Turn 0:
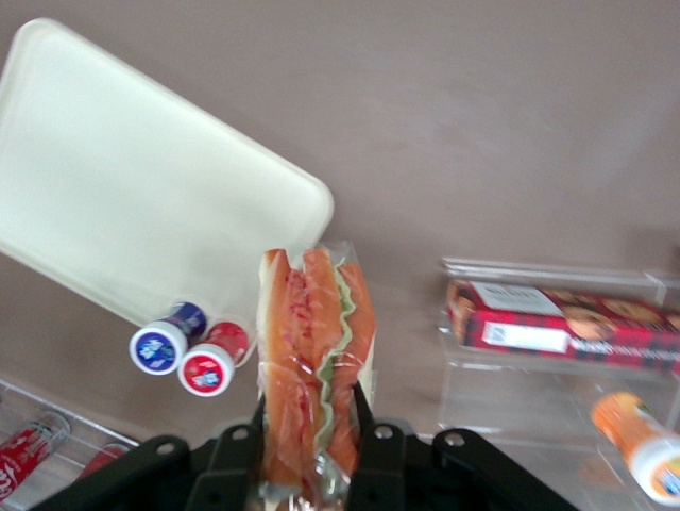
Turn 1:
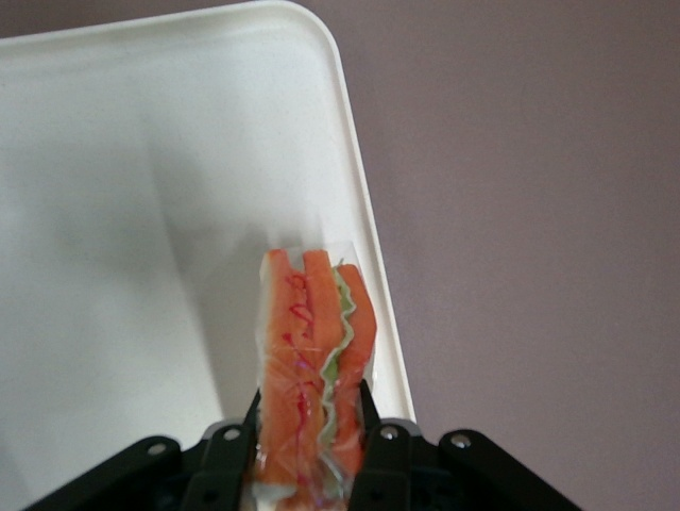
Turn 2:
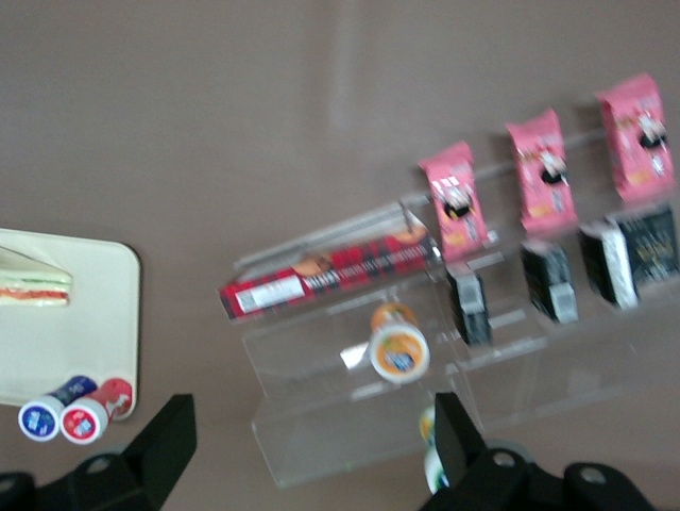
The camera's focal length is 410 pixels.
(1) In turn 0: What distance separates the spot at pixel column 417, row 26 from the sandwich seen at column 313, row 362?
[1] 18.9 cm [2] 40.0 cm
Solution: 2
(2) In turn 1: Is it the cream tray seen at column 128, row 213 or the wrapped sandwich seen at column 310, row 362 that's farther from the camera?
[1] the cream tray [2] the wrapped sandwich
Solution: 1
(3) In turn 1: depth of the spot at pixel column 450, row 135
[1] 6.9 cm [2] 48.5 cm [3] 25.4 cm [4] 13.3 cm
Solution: 3
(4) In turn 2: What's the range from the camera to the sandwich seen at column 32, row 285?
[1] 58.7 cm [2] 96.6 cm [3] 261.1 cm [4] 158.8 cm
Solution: 1
